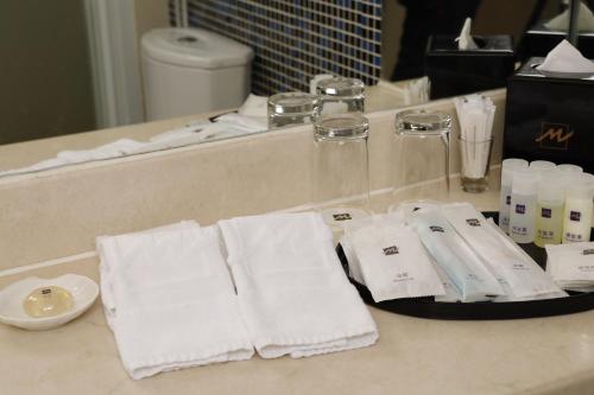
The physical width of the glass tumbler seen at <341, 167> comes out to 0.06 metres.
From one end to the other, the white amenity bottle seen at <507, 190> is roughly 0.07 metres.
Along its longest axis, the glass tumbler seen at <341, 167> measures 0.12 metres.
